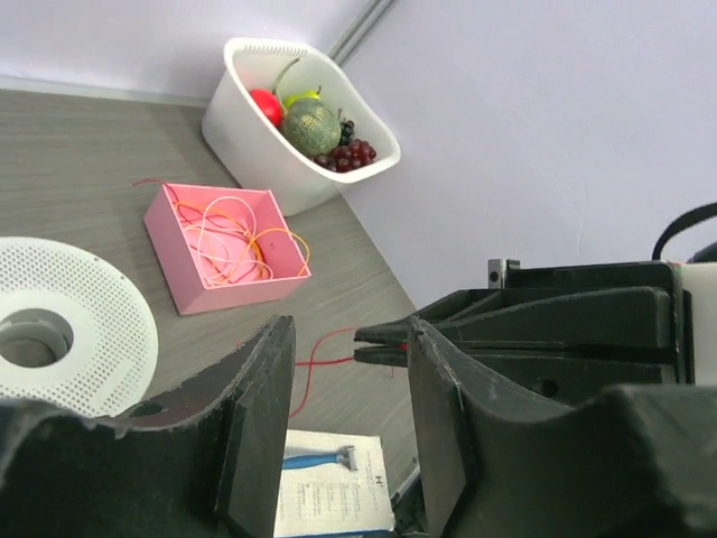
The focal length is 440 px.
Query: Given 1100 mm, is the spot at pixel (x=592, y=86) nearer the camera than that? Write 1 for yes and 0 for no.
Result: 1
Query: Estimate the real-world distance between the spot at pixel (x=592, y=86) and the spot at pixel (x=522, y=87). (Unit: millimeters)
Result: Around 109 mm
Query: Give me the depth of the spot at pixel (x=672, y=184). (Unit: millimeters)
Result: Around 668 mm
